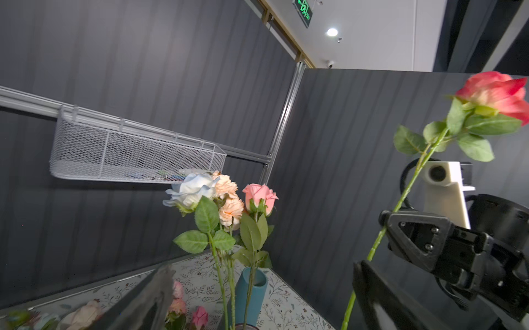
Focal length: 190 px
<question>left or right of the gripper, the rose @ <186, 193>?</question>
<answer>left</answer>
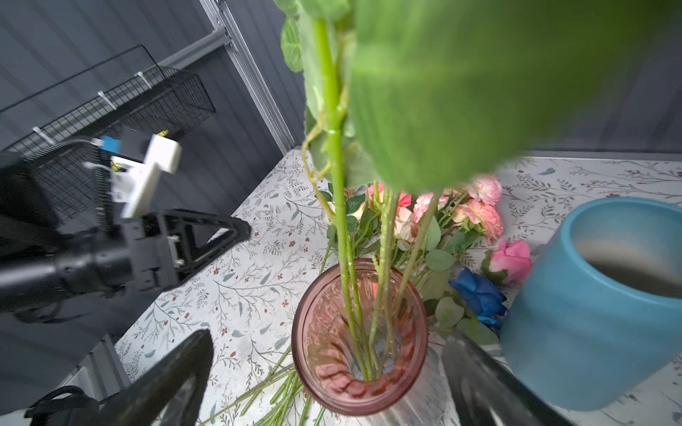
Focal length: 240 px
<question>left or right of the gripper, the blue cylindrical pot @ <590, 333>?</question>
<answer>right</answer>
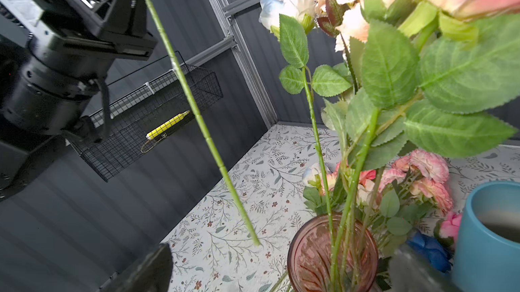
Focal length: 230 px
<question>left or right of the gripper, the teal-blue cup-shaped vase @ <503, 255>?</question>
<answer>right</answer>
